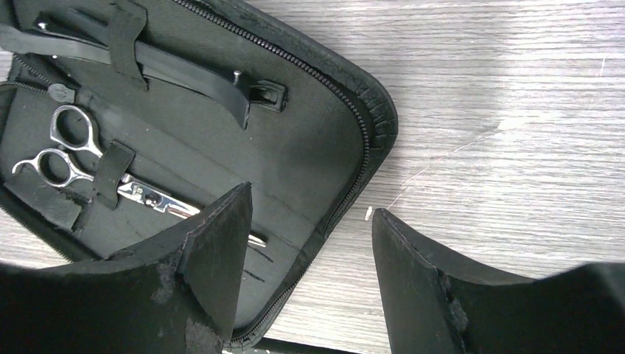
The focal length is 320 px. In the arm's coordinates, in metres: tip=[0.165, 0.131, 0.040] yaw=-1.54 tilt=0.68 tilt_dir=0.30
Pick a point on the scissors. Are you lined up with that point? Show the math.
Scissors: at (138, 191)
Spot straight below the gripper: (318, 199)
Offset right in the image ≈ -0.109 m
Offset up in the image ≈ -0.002 m
Image right, in the arm's axes = (cos(yaw), sin(yaw)) = (cos(-1.54), sin(-1.54)) = (0.031, -1.000)
Image up, in the arm's axes = (-sin(yaw), cos(yaw)) = (1.000, 0.031)
Move = offset right · image right + offset up · image up = -0.109 · (0.031, -1.000) + (-0.002) · (1.000, 0.031) = (-0.005, 0.109) m
Target = tip + move = (0.165, 0.131) + (-0.005, 0.109) = (0.160, 0.240) m
Length of the move = √((-0.005)² + 0.109²) = 0.109 m
Lined up (within 0.02 m)? 0.109 ≥ 0.02, so no
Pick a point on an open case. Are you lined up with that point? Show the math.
Open case: at (309, 147)
Spot straight below the gripper: (318, 199)
Offset right in the image ≈ -0.004 m
Offset up in the image ≈ 0.028 m
Image right, in the arm's axes = (cos(yaw), sin(yaw)) = (cos(-1.54), sin(-1.54)) = (0.031, -1.000)
Image up, in the arm's axes = (-sin(yaw), cos(yaw)) = (1.000, 0.031)
Move = offset right · image right + offset up · image up = -0.004 · (0.031, -1.000) + 0.028 · (1.000, 0.031) = (0.028, 0.005) m
Target = tip + move = (0.165, 0.131) + (0.028, 0.005) = (0.193, 0.136) m
Length of the move = √(0.028² + 0.005²) = 0.028 m
Lined up (within 0.02 m)? 0.028 ≥ 0.02, so no
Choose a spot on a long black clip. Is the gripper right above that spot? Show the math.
Long black clip: at (184, 70)
Spot straight below the gripper: (318, 199)
Offset right in the image ≈ -0.057 m
Offset up in the image ≈ 0.065 m
Image right, in the arm's axes = (cos(yaw), sin(yaw)) = (cos(-1.54), sin(-1.54)) = (0.031, -1.000)
Image up, in the arm's axes = (-sin(yaw), cos(yaw)) = (1.000, 0.031)
Move = offset right · image right + offset up · image up = -0.057 · (0.031, -1.000) + 0.065 · (1.000, 0.031) = (0.063, 0.059) m
Target = tip + move = (0.165, 0.131) + (0.063, 0.059) = (0.228, 0.190) m
Length of the move = √(0.063² + 0.059²) = 0.086 m
Lined up (within 0.02 m)? 0.086 ≥ 0.02, so no
